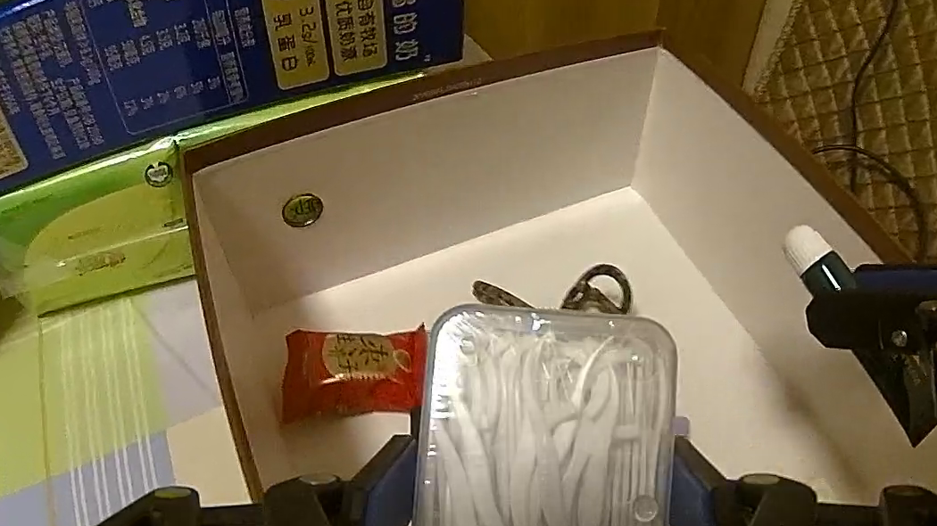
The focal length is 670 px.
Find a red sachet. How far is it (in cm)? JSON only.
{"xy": [349, 371], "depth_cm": 28.5}
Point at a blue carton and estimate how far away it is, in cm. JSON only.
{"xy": [180, 33], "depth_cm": 24.4}
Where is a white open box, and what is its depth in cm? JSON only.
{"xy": [412, 185], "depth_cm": 32.0}
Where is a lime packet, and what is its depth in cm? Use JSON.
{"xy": [81, 238], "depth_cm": 28.5}
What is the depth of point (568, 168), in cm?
36.7
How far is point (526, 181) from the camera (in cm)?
35.9
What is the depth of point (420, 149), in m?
0.305
